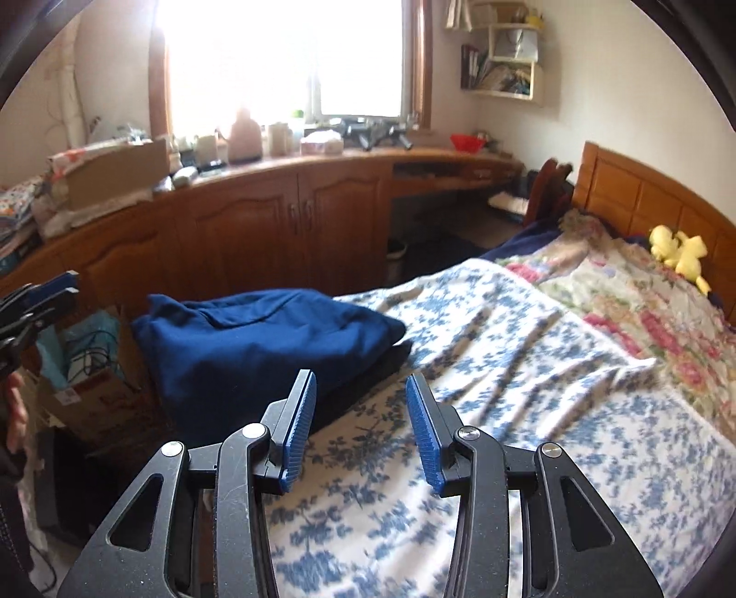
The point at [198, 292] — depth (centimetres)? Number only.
77.8

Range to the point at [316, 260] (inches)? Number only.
39.6

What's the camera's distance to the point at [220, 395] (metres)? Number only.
0.264

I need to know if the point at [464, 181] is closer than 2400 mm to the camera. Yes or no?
yes

